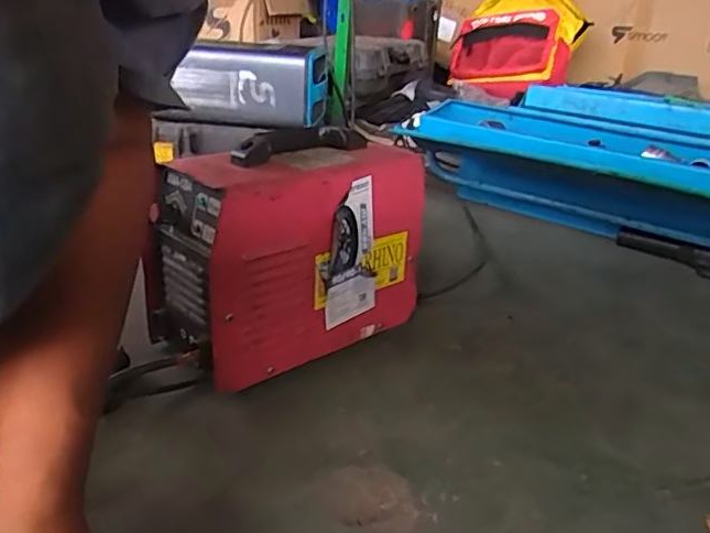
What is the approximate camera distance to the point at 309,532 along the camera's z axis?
17.80 inches

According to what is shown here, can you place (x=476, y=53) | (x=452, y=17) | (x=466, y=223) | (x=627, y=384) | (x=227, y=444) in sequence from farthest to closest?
1. (x=452, y=17)
2. (x=476, y=53)
3. (x=466, y=223)
4. (x=627, y=384)
5. (x=227, y=444)

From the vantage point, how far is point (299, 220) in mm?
572

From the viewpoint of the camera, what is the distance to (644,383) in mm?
649

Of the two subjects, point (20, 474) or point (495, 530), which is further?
point (495, 530)

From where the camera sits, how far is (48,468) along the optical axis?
300mm

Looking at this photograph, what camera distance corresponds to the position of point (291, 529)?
1.484ft

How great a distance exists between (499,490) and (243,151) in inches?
14.68

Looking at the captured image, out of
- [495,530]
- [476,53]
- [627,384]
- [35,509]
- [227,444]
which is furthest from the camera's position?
[476,53]

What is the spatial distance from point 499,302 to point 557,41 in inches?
45.67

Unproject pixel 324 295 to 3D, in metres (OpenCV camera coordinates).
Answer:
(-0.031, 0.029, 0.626)

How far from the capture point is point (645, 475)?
53.6cm

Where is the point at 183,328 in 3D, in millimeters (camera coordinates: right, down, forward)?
(-171, 62, 618)

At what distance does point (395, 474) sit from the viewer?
516 mm

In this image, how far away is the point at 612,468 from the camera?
537 millimetres

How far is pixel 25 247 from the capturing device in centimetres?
18.9

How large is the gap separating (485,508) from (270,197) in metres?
0.317

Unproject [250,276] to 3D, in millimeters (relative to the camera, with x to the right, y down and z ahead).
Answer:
(-93, 9, 557)

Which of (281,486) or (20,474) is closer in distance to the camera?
(20,474)

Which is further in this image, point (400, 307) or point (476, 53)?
point (476, 53)

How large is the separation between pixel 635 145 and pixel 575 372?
402 millimetres

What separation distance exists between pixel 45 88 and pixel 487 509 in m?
0.441

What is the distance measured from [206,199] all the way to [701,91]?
174.0 centimetres
